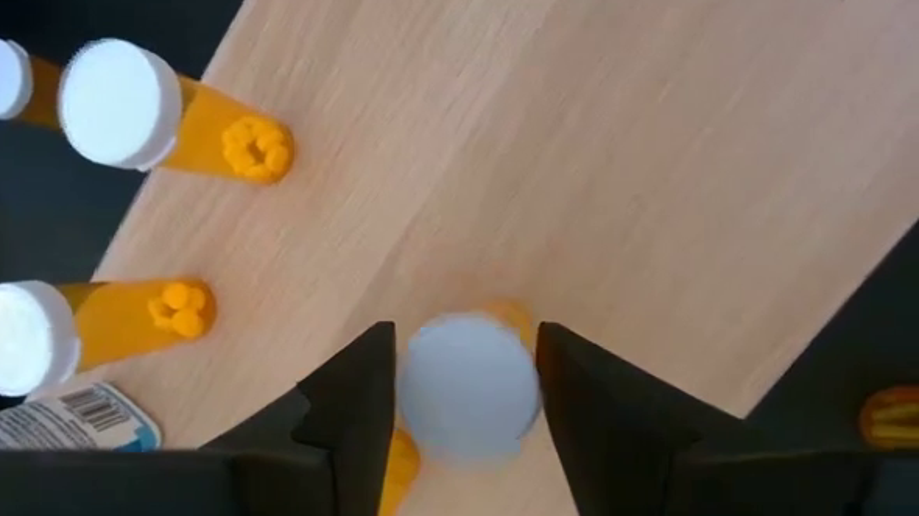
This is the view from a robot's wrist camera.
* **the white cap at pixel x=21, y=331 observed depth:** 112 mm.
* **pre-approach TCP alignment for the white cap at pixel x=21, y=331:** Left: 101 mm; up: 3 mm.
